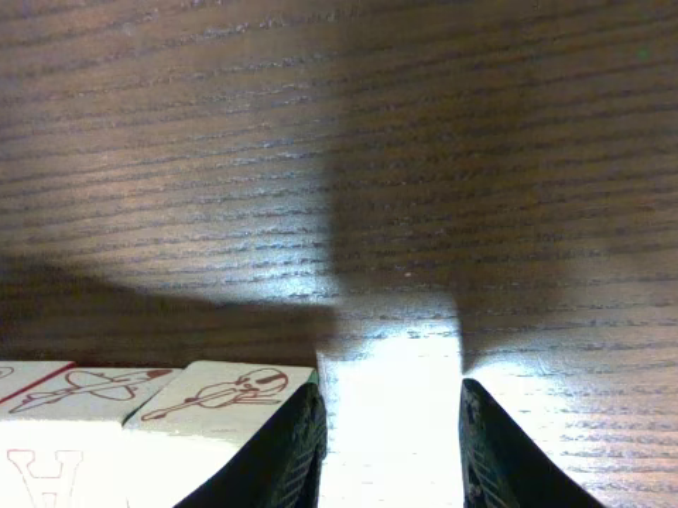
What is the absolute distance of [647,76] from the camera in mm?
78

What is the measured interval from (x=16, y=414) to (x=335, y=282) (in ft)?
0.240

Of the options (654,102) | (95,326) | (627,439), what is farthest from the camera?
(95,326)

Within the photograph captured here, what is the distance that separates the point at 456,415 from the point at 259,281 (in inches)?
2.22

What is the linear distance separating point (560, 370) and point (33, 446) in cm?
11.4

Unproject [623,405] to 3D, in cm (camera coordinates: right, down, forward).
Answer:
(6.4, 3.4, 9.7)

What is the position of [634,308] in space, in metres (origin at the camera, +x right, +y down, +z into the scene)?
(0.062, 0.011, 0.090)

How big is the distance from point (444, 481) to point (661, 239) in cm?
7.7

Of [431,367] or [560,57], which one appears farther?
[431,367]

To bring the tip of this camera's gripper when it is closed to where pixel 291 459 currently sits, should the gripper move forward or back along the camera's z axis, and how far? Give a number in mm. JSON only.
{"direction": "back", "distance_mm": 23}

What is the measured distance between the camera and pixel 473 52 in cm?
8.3

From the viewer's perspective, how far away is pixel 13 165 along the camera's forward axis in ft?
0.373

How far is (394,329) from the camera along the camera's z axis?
10.4 centimetres

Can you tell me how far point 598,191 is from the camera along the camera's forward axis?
85 millimetres

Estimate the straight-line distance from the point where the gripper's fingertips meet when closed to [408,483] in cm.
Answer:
3.4

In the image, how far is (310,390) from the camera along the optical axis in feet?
0.294

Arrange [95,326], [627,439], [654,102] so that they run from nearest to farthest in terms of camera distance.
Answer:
1. [654,102]
2. [627,439]
3. [95,326]

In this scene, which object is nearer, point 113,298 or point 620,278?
point 620,278

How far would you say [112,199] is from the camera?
110mm

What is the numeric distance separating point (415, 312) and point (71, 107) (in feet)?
0.291

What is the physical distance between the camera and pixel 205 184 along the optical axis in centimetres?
10.4

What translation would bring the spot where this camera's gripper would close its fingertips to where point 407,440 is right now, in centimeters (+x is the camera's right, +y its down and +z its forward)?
(0.9, 1.2, 1.8)

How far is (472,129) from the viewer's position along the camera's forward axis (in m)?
0.087

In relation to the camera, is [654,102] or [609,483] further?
[609,483]

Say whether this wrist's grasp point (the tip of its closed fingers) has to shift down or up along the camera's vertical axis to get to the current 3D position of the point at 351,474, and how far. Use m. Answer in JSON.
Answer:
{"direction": "down", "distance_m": 0.023}

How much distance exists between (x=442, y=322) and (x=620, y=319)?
38 millimetres

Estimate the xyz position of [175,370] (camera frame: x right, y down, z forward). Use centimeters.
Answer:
(-4.0, 2.9, 11.6)
